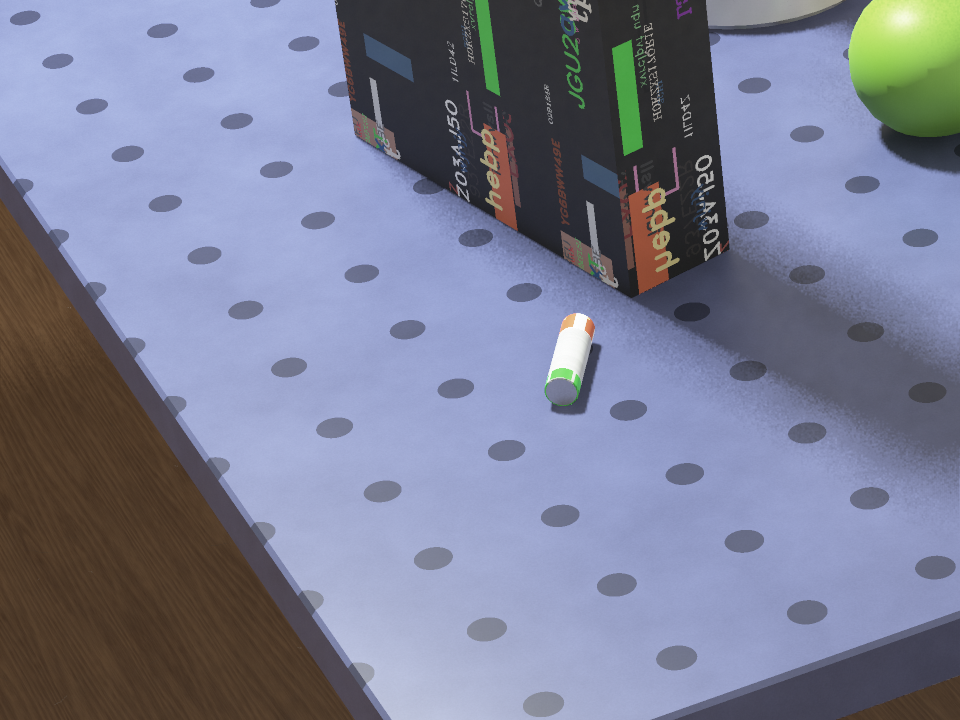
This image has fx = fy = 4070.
Camera-to-battery at pixel <569, 359> range? Report lengths in m. 1.68
I want to know how far point <437, 96> is from the camera. Report lengths in m. 1.81
Which one's further back, point <243, 620> or point <703, 231>? point <243, 620>
Is point <364, 70> at less than 0.9 m from the camera? Nope
Camera-to-point <80, 167> range? Report lengths in m. 1.90
Estimate the distance between the camera and point <709, 71>. Report lengths in m. 1.72
